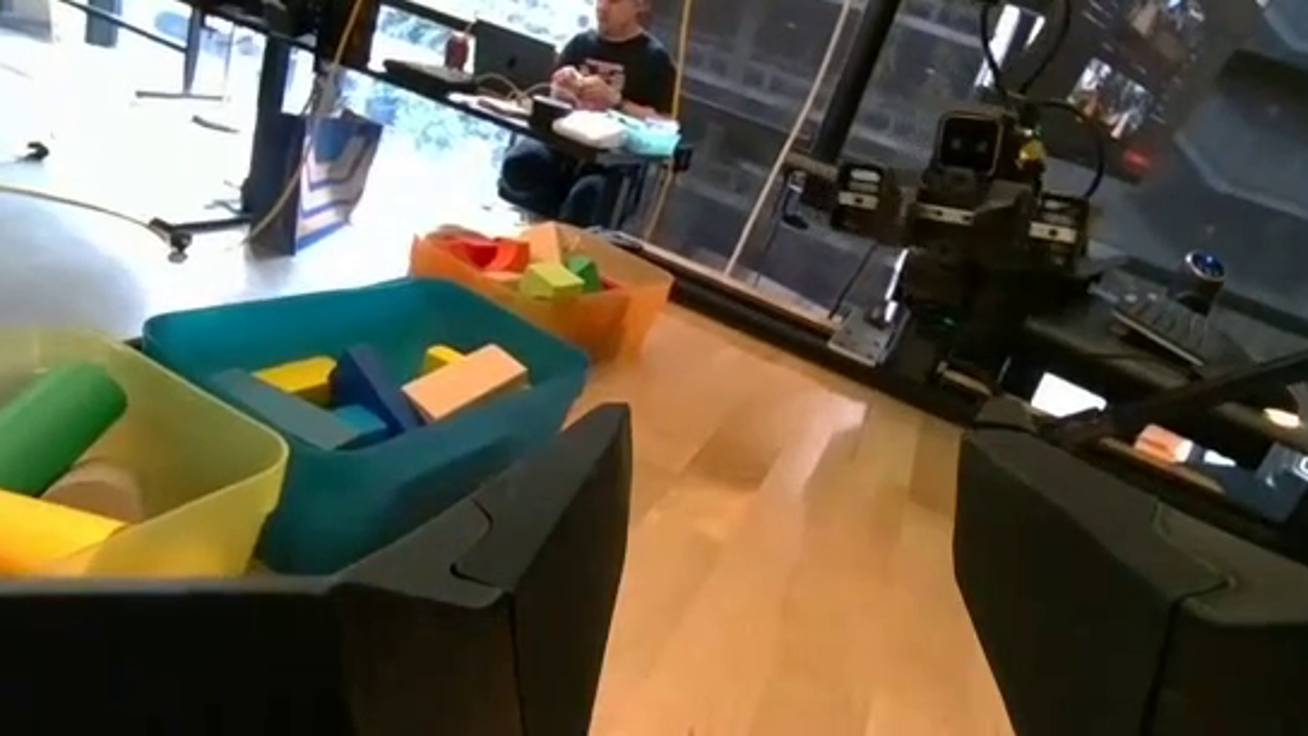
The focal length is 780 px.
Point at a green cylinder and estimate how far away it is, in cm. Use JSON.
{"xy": [20, 450], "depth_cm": 26.8}
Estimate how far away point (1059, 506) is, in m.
0.074
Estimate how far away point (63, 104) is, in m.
3.387
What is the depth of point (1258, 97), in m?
3.066
